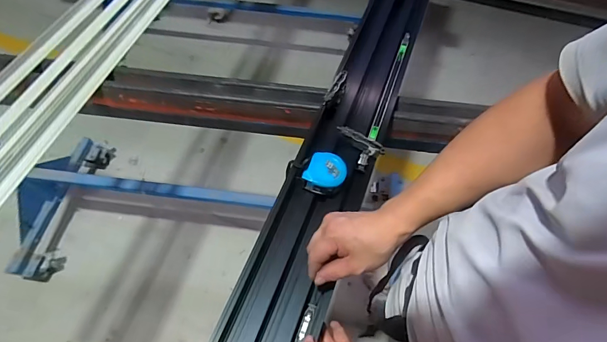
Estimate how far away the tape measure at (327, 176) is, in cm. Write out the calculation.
Edges: (301, 174), (347, 174)
True size ≈ 7.7 cm
Size in pixels = 347 - 301 = 46 px
Focal length ≈ 360 px
Distance from the camera = focal length * true size / size in pixels = 360 * 7.7 / 46 = 60.3 cm
